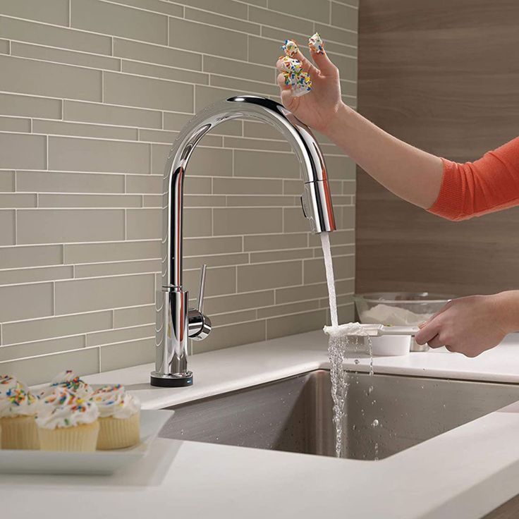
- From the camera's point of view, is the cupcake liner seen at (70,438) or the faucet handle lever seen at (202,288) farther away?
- The faucet handle lever
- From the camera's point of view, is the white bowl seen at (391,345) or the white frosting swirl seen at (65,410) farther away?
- The white bowl
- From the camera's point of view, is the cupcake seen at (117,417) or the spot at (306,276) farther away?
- The spot at (306,276)
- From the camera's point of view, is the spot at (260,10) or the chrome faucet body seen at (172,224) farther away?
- The spot at (260,10)
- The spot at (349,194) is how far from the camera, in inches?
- ~113.3 inches
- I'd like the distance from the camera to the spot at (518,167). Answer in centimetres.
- ~218.5 centimetres
